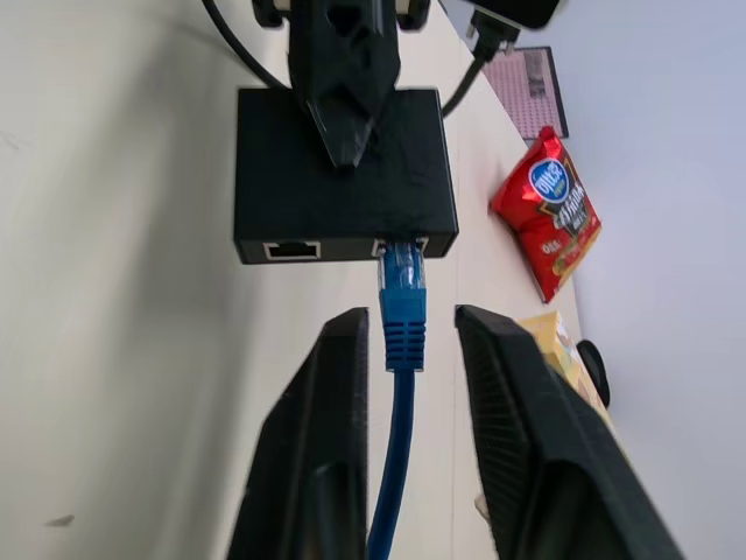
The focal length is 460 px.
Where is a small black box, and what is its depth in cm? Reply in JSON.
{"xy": [307, 210], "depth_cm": 12.4}
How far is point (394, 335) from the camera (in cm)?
11.2
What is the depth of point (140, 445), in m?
0.17
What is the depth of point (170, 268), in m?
0.20
